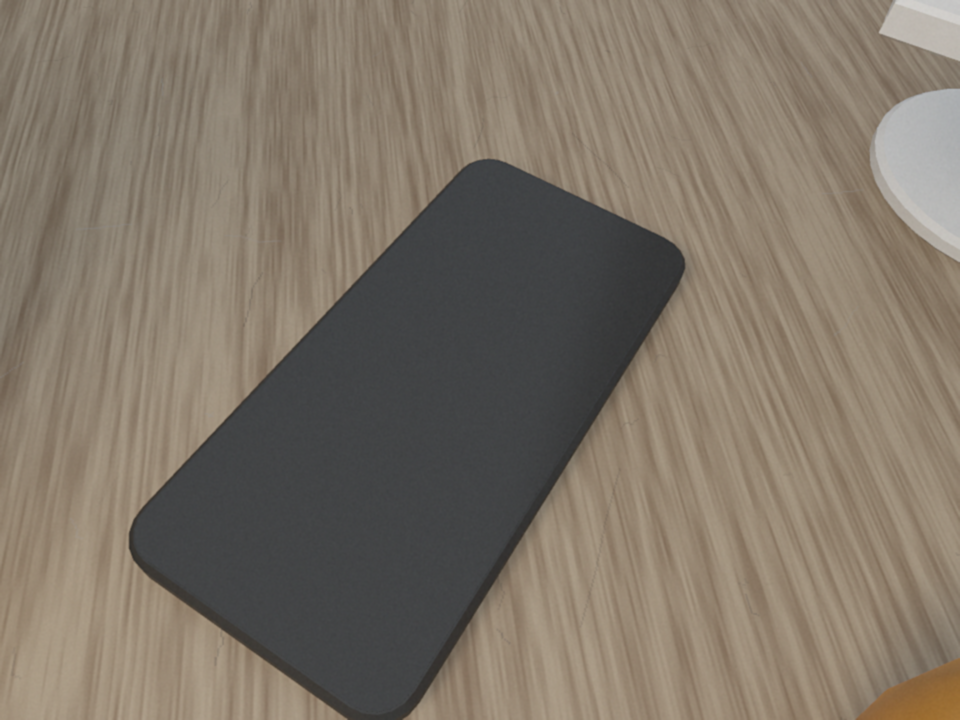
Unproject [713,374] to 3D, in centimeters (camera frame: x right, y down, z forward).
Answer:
(6.6, 0.4, 22.5)

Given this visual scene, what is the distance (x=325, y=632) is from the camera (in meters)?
0.170

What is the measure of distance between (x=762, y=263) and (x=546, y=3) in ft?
0.485

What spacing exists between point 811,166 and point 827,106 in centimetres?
3.6

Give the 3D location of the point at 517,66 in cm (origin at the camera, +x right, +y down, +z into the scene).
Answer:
(1.4, -11.0, 29.7)

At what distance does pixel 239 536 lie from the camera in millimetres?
181

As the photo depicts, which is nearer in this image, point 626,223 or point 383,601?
point 383,601

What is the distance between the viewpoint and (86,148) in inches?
10.15

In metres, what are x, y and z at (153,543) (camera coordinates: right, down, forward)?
(-0.073, 0.041, 0.179)

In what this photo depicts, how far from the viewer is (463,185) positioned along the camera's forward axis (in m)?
0.248

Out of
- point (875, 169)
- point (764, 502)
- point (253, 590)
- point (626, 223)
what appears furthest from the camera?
point (875, 169)

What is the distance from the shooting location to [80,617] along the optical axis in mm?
177

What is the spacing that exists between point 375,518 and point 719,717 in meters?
0.088

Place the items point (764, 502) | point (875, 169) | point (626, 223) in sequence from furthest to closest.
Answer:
point (875, 169) → point (626, 223) → point (764, 502)

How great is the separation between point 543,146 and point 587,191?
0.98 inches

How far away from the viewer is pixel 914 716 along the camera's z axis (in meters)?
0.129

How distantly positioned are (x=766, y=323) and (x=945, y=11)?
0.353ft

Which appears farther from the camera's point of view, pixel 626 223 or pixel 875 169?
pixel 875 169

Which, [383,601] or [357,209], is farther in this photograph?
[357,209]

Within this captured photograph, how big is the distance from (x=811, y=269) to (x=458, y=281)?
113mm

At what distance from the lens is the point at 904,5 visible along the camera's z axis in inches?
5.66

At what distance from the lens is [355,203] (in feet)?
0.828

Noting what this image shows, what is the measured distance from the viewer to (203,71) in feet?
0.929
